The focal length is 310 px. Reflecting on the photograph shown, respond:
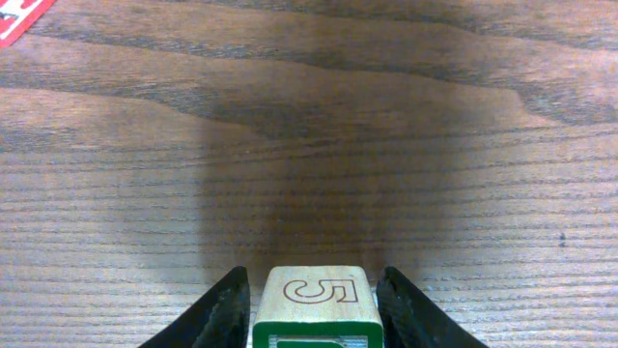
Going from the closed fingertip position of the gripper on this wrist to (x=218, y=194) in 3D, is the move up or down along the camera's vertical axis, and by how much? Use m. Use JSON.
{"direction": "up", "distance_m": 0.027}

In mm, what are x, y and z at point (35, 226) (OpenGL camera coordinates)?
(-89, -17, -100)

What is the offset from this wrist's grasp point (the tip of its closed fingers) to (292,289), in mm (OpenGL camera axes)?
(-4, 3, 11)

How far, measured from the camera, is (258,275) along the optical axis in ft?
0.331

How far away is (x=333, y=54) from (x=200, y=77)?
4.0 cm

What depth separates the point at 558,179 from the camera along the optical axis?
0.312ft

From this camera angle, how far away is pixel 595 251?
0.098 meters

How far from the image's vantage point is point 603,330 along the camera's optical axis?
0.101 meters

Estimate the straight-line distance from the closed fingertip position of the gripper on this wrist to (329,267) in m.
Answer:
0.009

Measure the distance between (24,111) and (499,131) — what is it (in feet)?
0.474

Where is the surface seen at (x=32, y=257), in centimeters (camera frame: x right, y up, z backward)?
(-9.1, -2.7, -10.1)

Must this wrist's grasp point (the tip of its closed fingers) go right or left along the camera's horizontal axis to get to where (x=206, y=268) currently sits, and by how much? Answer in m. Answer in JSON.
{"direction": "left", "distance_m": 0.033}

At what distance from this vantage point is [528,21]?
89mm

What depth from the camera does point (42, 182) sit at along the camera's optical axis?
98mm

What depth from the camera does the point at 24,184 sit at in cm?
9.8

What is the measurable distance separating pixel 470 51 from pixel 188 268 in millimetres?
109

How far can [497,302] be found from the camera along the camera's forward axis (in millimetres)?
101

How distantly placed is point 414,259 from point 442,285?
13 millimetres

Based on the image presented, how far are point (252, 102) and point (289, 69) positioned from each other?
0.015 metres

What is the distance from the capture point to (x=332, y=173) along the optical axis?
9.6 centimetres

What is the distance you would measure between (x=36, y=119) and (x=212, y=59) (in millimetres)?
58

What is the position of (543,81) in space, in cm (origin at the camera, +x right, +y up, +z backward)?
(6.8, 2.7, -9.1)
